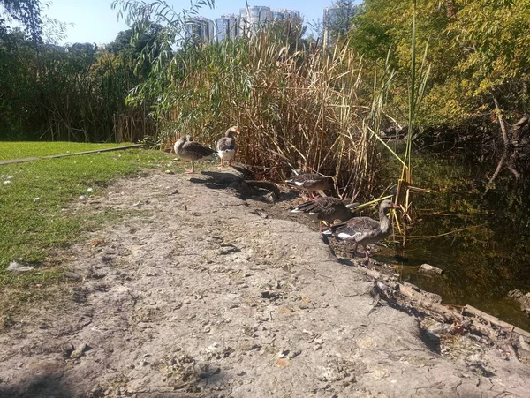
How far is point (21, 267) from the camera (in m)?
4.867
